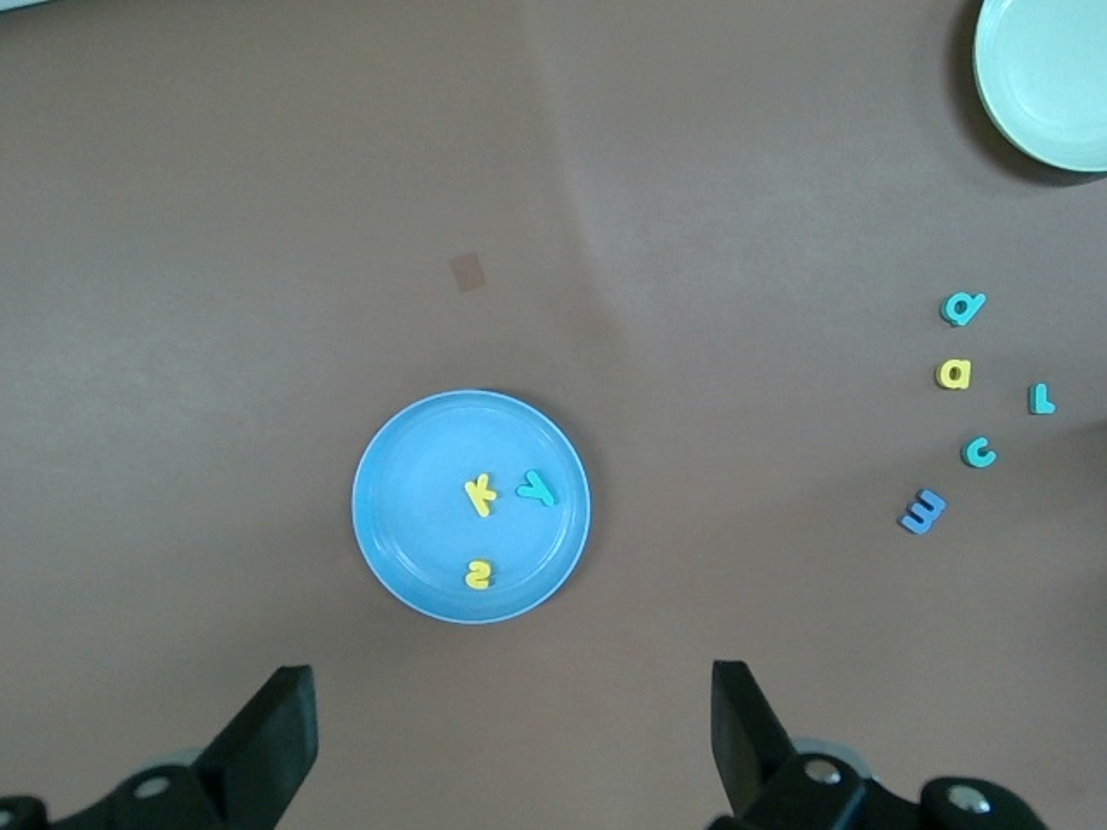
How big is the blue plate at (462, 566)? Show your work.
Actual size ≈ 19.6 cm
Edges: (353, 507), (588, 507)
Size in the image = 588 − 353 = 235 px
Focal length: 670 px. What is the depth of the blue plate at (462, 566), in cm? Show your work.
Depth = focal length × actual size ÷ size in the image = 670 × 19.6 ÷ 235 = 55.9 cm
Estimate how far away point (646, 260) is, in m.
0.56
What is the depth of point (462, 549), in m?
0.58
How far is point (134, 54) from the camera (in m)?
0.54
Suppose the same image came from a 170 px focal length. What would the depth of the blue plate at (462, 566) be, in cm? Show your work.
Depth = focal length × actual size ÷ size in the image = 170 × 19.6 ÷ 235 = 14.2 cm
